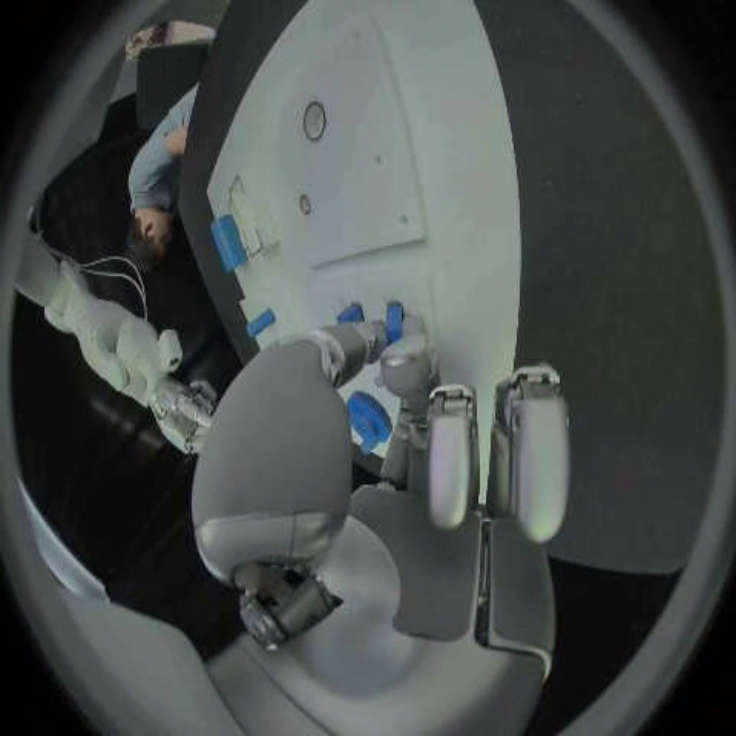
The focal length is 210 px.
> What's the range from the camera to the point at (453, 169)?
8.2 cm
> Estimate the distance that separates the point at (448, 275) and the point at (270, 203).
16.8 cm
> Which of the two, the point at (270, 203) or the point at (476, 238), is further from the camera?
the point at (270, 203)
